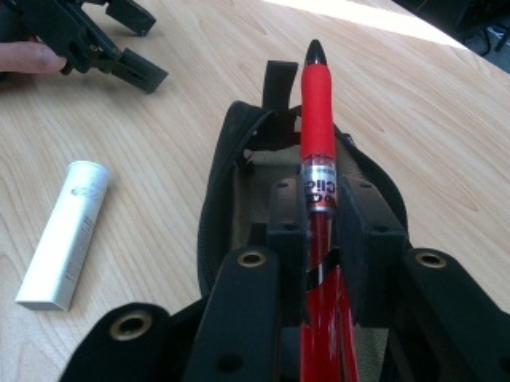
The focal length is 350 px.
- After a left-right flip of the image, is the white tube located at (53, 272) to the left or right of the red pen located at (327, 346)?
1: left
2: right
- 2
- For an observer opposite the camera and looking at it, does the white tube located at (53, 272) appear to the left of the red pen located at (327, 346)?
1: no
2: yes
- 1
- If this scene were split into depth-ordered layers for compositing, would the layer for the white tube located at (53, 272) sit below the layer for the red pen located at (327, 346)?
1: yes
2: no
- 1
